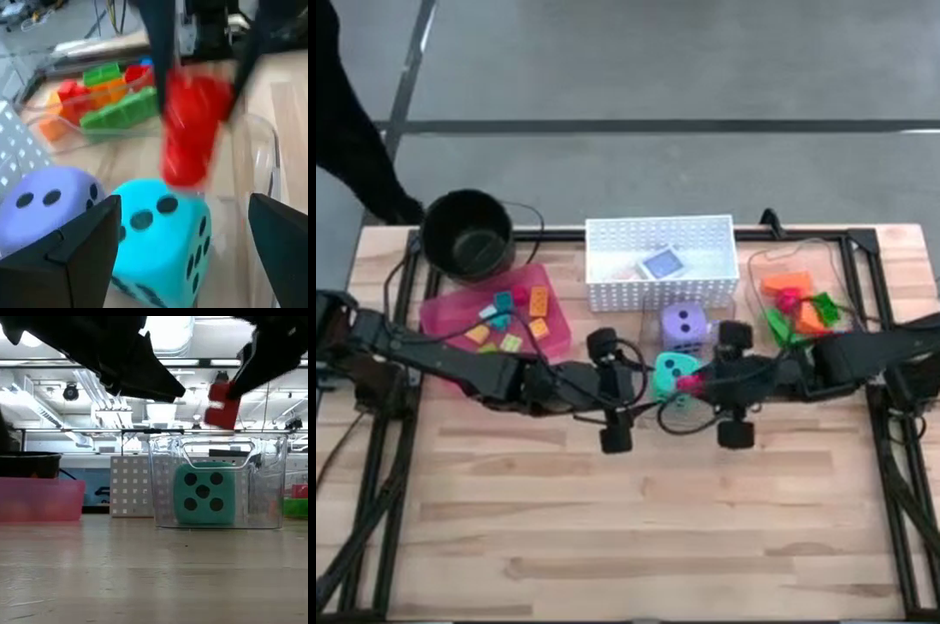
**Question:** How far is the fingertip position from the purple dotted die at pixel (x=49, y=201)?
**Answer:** 17 cm.

